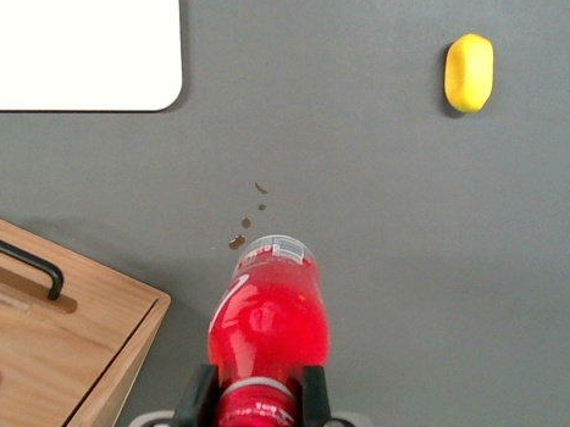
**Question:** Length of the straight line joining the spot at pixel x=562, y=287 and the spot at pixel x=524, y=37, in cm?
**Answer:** Looks like 32.0cm.

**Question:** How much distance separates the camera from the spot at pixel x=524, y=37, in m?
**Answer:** 0.546m from the camera.

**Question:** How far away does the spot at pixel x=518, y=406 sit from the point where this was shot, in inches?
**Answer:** 25.5in or so.

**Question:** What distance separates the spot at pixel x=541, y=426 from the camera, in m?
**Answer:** Depth: 0.655m.

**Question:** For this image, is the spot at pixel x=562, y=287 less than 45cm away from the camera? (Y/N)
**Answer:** N

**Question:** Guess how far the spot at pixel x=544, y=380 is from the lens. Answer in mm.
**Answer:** The depth is 639mm.

